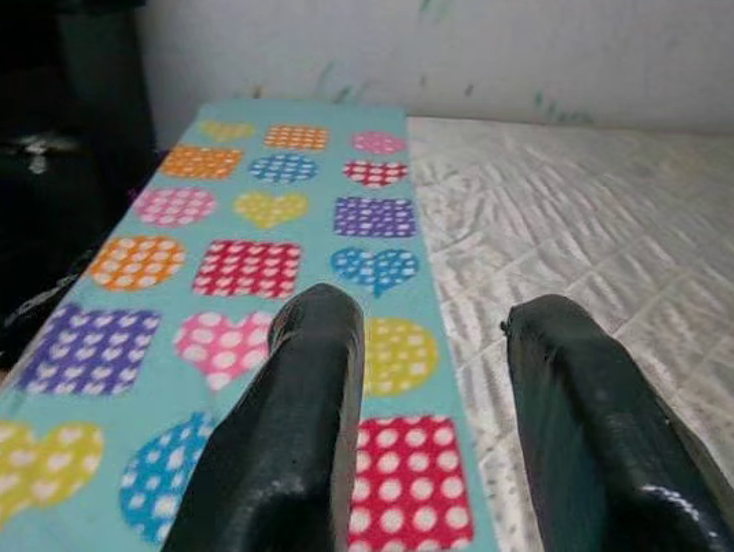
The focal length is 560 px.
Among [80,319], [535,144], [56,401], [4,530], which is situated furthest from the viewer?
[535,144]

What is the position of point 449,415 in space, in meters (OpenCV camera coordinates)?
(0.086, 0.145, 0.567)

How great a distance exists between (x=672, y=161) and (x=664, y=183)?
157 mm

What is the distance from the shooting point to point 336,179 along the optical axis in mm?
1044

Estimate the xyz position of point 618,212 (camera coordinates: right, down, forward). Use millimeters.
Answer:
(460, -116, 993)

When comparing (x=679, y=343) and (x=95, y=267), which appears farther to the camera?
(x=95, y=267)

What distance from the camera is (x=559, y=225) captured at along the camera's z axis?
936 mm

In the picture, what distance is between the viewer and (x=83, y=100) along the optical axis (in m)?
1.075

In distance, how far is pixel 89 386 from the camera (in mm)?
588

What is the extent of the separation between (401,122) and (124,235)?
28.28 inches

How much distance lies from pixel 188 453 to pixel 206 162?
677 millimetres

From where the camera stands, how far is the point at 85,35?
1062 millimetres

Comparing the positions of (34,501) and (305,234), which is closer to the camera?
(34,501)

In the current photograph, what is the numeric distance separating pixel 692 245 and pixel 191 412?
32.21 inches

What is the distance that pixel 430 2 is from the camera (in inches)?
51.33

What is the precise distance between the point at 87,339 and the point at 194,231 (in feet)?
0.859

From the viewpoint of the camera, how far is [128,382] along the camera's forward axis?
596 mm

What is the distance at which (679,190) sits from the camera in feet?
3.592

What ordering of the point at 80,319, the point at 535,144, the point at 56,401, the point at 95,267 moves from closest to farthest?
1. the point at 56,401
2. the point at 80,319
3. the point at 95,267
4. the point at 535,144

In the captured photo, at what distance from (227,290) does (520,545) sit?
18.71 inches

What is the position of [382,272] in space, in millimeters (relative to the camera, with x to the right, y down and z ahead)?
(23, -4, 794)

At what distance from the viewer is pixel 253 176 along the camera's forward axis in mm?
1030

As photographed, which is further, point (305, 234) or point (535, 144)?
point (535, 144)
